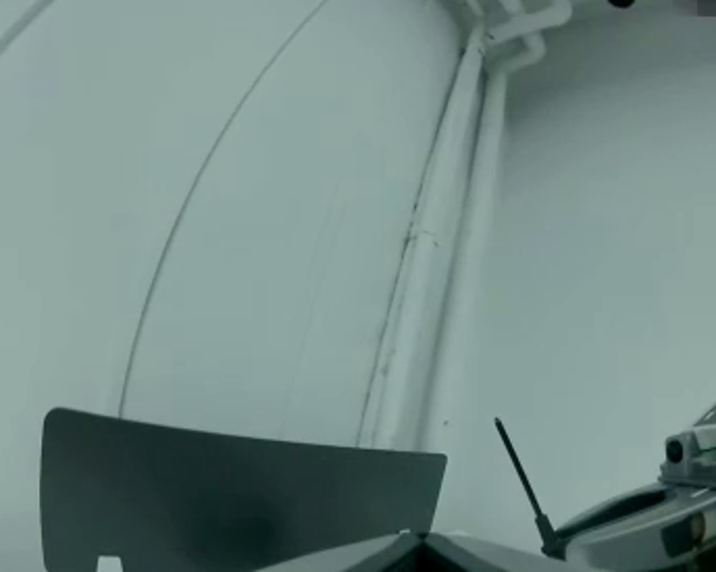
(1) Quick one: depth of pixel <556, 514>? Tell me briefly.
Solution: Maybe 59.0 cm.
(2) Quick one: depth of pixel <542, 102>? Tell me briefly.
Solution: Maybe 141.9 cm.
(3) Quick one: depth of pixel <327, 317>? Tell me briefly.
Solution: Maybe 71.0 cm.
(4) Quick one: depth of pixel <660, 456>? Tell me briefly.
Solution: Maybe 48.2 cm.
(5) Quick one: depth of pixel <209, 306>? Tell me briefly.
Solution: Maybe 56.2 cm.
